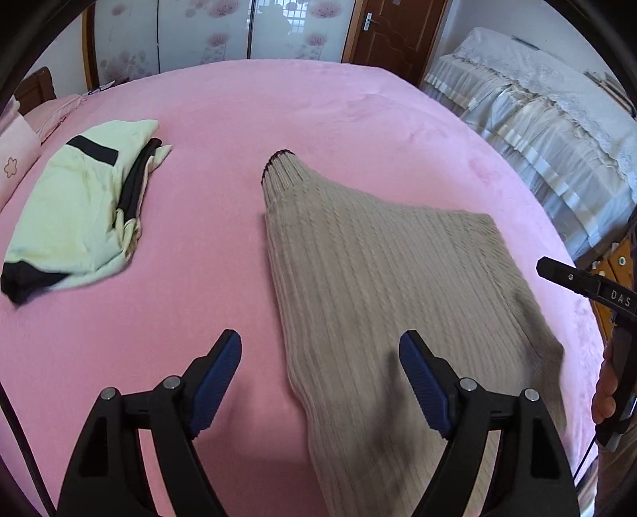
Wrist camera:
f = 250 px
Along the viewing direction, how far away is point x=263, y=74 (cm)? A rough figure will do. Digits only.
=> 64
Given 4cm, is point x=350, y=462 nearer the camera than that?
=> no
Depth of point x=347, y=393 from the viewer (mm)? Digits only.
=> 127
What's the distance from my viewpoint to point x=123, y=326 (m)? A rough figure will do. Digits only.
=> 0.17
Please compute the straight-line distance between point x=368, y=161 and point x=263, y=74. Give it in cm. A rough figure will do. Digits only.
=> 65
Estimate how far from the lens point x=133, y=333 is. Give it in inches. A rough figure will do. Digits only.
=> 7
